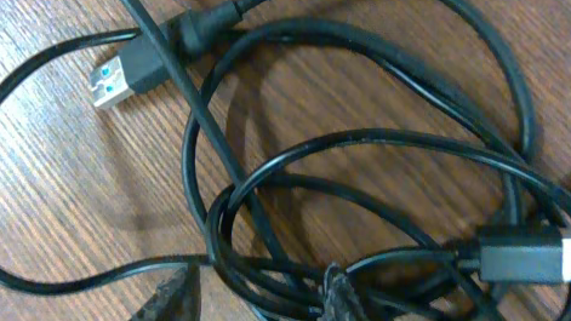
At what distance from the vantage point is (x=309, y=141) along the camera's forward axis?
0.11m

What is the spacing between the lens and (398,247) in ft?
0.37

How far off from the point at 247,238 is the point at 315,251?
20mm

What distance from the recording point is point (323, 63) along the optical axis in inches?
4.60

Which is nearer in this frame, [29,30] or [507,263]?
[507,263]

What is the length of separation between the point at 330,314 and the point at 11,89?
4.56 inches

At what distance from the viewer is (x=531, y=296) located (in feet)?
0.38

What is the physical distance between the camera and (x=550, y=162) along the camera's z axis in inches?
4.53

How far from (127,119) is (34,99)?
0.104ft

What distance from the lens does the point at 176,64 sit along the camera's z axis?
10.6cm

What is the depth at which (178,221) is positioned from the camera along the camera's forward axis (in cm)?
11.8

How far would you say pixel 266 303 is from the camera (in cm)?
10.7

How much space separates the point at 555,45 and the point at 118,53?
128mm

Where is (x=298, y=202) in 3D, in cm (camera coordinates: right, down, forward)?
(0.4, 1.2, 11.7)

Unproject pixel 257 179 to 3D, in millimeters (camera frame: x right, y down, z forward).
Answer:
(-8, 5, 107)

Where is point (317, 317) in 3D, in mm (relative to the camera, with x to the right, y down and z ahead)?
(8, 43, 110)

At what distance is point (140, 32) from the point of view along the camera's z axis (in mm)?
117

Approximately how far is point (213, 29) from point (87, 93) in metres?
0.05

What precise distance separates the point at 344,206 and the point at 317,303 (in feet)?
0.09
